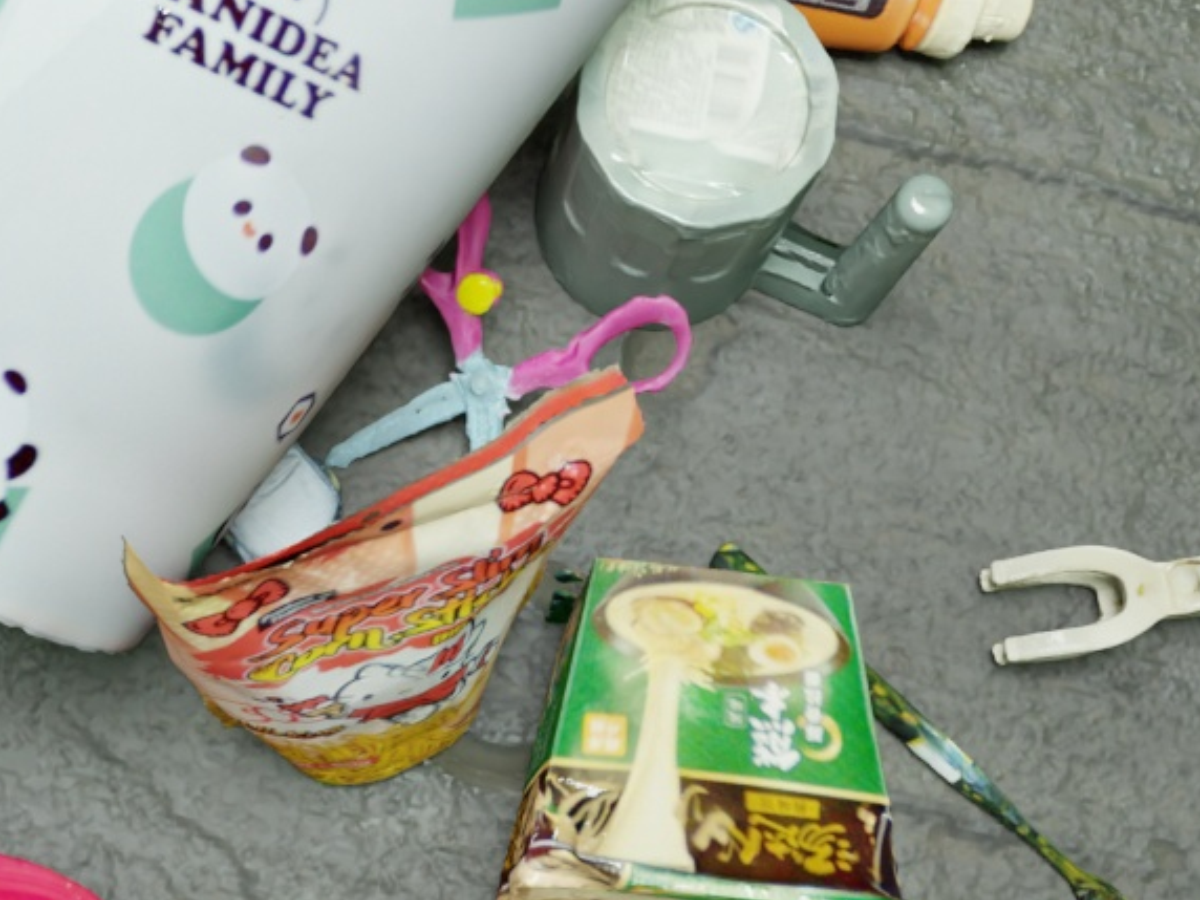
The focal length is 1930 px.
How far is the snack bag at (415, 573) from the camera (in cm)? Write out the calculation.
Edge pixels: (142, 603), (643, 415)
Real size ≈ 15.0 cm
Apparent size = sqrt((643 - 142)^2 + (603 - 415)^2) = 535 px
Depth = focal length * real size / apparent size = 1930 * 15.0 / 535 = 54.1 cm
